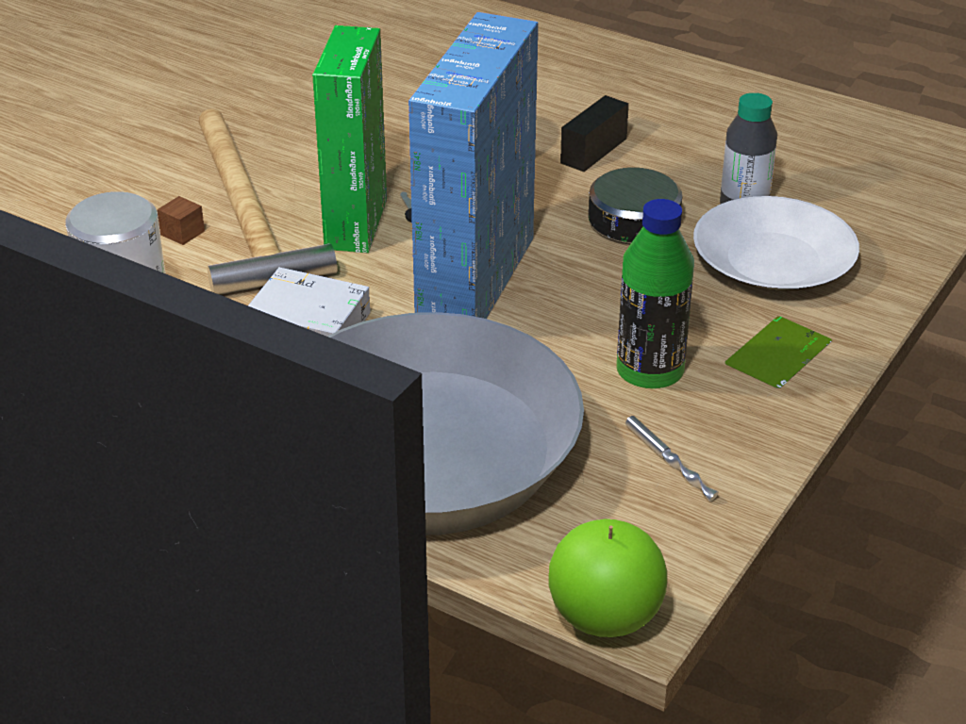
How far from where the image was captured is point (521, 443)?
1347 millimetres

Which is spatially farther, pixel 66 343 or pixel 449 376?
pixel 449 376

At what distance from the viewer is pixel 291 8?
6.376ft

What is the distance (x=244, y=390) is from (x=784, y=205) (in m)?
0.980

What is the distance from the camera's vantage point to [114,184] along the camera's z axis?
165.1 cm

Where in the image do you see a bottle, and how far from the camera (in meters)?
[656, 300], 1.353 meters

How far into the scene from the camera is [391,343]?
141.0cm

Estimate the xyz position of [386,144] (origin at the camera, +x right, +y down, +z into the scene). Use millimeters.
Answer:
(-96, -215, 1709)

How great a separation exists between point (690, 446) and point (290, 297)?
0.362 m

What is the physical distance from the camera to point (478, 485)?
51.54 inches

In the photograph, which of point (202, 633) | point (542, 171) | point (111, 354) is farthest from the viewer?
point (542, 171)

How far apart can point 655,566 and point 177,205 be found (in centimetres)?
63.2

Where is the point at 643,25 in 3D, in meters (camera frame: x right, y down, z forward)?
(0.310, -0.648, 3.329)

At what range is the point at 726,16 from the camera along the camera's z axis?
3361 millimetres

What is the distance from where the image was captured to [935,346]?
8.304ft

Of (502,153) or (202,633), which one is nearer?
(202,633)

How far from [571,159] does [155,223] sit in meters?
0.447

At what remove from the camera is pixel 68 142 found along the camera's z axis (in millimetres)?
1711
